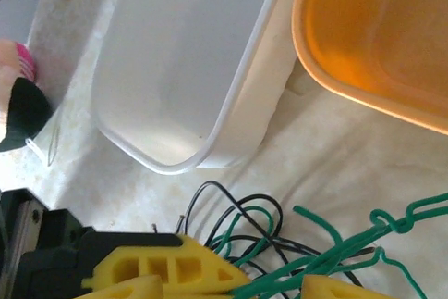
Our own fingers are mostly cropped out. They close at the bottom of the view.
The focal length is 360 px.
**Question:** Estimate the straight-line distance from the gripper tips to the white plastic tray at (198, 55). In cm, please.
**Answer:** Estimated at 26.8 cm.

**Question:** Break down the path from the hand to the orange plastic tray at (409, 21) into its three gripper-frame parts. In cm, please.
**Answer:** 10.7 cm to the right, 5.1 cm up and 15.8 cm forward to get there.

